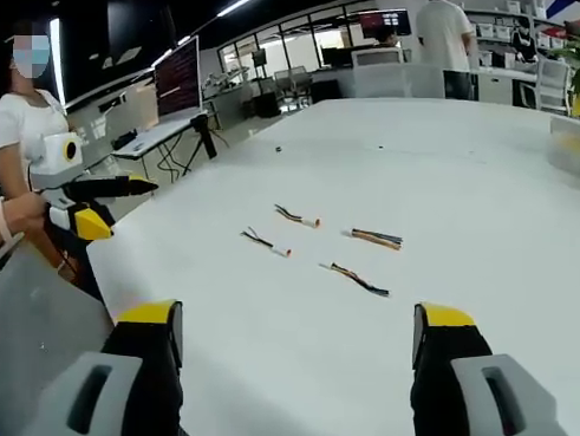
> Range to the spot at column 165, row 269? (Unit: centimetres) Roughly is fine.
35 centimetres
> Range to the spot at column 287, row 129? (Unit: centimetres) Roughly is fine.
83 centimetres
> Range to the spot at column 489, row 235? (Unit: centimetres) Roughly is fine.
24 centimetres
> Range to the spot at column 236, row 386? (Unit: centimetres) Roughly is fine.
19 centimetres
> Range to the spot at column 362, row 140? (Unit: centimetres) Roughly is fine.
59 centimetres
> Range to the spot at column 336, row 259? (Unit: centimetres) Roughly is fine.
29 centimetres
